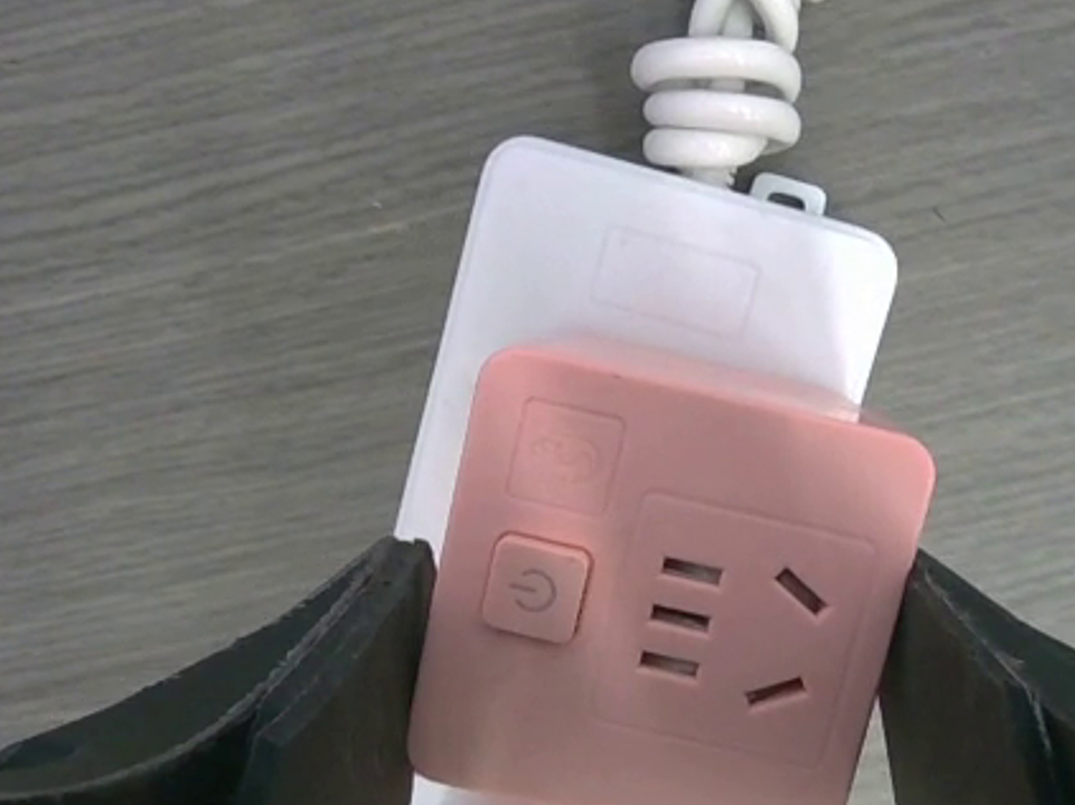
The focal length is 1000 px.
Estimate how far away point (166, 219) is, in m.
0.210
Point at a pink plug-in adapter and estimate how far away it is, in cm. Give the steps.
Position in the image: (674, 592)
Edge pixels: (445, 546), (887, 644)
Size in pixels = √((887 − 445)² + (644 − 546)²) = 453 px
True size ≈ 5.6 cm
Depth = focal length × true size ÷ size in pixels = 1000 × 5.6 ÷ 453 = 12.4 cm
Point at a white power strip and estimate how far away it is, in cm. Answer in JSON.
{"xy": [700, 260], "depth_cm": 17.2}
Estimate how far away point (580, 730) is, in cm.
12.7
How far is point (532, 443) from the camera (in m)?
0.120
